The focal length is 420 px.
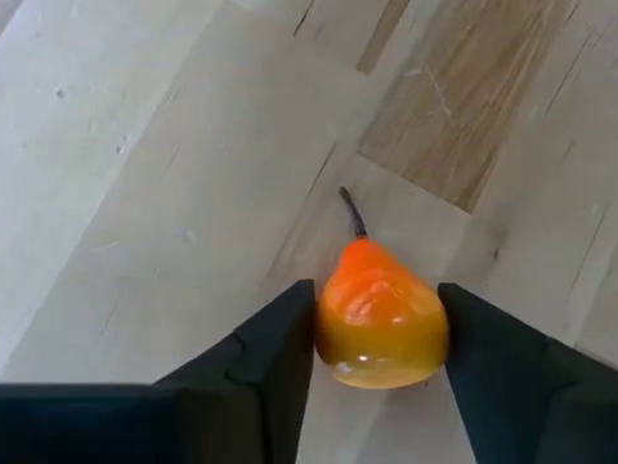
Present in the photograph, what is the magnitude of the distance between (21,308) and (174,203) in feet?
0.144

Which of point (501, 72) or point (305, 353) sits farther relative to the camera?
point (501, 72)

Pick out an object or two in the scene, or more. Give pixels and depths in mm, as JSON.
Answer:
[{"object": "small orange pear-shaped fruit", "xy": [381, 316], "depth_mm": 86}]

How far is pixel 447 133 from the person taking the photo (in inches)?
4.41

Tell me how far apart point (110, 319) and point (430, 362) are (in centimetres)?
7.7

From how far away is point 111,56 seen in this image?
11.0 centimetres

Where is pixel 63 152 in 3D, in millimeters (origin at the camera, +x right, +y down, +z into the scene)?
(-61, -20, 108)

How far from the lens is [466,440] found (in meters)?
0.107

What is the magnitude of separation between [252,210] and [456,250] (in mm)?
55

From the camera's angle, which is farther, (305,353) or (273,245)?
(273,245)

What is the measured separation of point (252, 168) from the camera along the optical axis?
0.109 meters

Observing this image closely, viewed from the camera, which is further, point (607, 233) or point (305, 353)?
point (607, 233)

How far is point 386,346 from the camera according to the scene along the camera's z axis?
0.281 feet

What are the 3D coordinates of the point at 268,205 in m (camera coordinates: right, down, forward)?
(-0.010, -0.007, 0.109)

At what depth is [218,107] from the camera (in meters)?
0.110

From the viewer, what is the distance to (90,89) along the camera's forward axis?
0.358 feet

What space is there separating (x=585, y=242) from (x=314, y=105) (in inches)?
3.33

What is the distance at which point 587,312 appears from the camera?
110 mm
